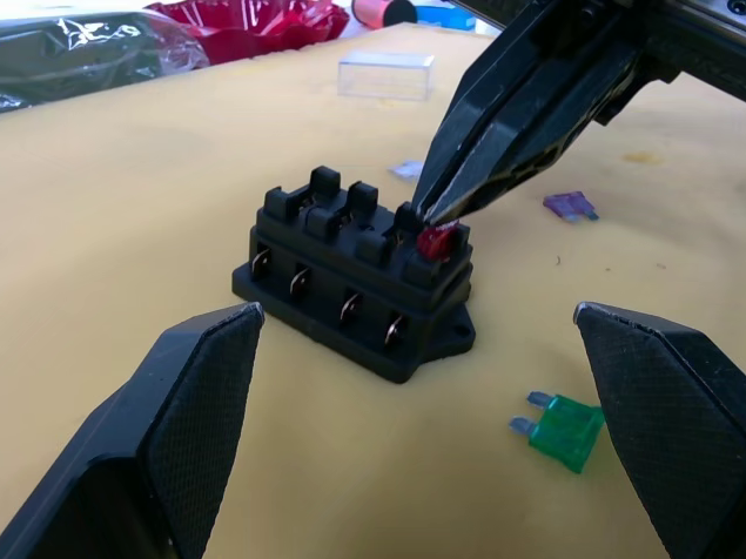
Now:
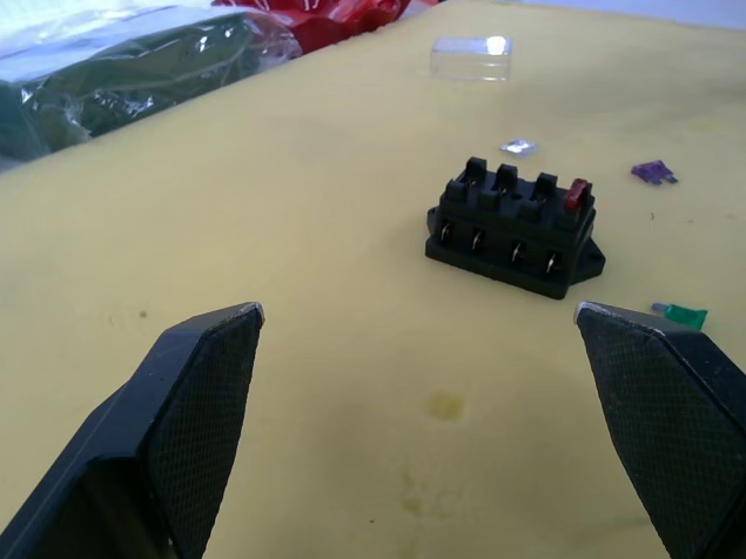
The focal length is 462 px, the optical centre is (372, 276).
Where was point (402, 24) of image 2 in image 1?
[332, 44]
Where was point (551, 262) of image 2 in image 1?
[392, 329]
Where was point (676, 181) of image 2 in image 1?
[597, 218]
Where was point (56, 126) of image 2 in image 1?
out of view
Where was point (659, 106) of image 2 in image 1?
[588, 134]
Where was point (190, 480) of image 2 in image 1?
on the gripper
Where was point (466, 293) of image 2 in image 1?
[271, 364]
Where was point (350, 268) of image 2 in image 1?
[125, 318]
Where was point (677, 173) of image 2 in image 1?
[599, 208]
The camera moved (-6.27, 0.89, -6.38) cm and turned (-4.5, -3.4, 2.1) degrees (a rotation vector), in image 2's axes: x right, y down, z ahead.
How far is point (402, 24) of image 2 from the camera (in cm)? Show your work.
Same point in image 1: (332, 44)
Lens distortion: small
With the camera's turn undone = (332, 44) rotated by (4.5, 3.4, -2.1) degrees = (349, -1)
Shift in x = 349 - 402 = -53 px
Pixels from centre = 349 - 372 = -23 px
Depth = (focal length * move right - pixels from centre * move ahead) / shift = (462 * (-6.27) - (-23) * (-6.38)) / (-53) = (-2896.74 - 146.74) / (-53) = -3043.48 / (-53) = 57.4 cm
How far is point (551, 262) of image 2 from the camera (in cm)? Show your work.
Same point in image 1: (392, 329)
Lens distortion: small
With the camera's turn undone = (392, 329) rotated by (4.5, 3.4, -2.1) degrees = (421, 291)
Shift in x = 421 - 551 = -130 px
Pixels from centre = 421 - 372 = 49 px
Depth = (focal length * move right - pixels from centre * move ahead) / shift = (462 * (-6.27) - 49 * (-6.38)) / (-130) = (-2896.74 - (-312.62)) / (-130) = -2584.12 / (-130) = 19.9 cm
